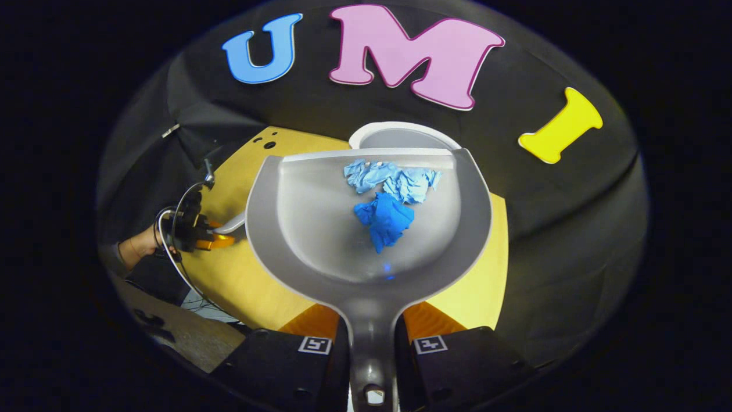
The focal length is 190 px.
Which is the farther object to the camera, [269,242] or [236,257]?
[236,257]

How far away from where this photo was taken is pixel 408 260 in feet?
0.48

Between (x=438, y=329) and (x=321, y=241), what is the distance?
4.79 inches

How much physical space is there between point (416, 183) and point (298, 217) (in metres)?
0.11

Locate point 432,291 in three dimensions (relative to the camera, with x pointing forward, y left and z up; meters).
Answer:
(0.106, -0.044, -0.064)

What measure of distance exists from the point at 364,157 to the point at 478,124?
349 mm

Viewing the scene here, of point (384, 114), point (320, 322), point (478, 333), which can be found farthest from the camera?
point (384, 114)

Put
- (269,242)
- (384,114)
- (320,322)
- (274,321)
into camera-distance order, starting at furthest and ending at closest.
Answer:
(384,114) → (274,321) → (269,242) → (320,322)

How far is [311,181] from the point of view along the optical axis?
6.91 inches

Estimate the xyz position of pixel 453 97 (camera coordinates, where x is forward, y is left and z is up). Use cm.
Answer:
(30.1, -18.4, 26.3)

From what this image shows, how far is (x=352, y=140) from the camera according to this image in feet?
0.97

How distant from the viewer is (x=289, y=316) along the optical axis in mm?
302

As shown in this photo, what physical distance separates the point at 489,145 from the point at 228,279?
2.465 ft

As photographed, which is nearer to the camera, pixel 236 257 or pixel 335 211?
pixel 335 211

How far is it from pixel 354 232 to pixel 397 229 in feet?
0.12

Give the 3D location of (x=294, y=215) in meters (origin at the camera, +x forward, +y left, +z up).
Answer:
(0.166, 0.067, -0.010)

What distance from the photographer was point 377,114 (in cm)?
44.2

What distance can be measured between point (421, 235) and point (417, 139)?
1.021 feet

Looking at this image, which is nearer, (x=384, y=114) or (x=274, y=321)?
(x=274, y=321)

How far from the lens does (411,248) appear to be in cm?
15.0

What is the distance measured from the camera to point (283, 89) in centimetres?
41.0

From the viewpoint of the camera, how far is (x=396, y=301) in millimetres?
109

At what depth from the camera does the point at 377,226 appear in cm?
15.7
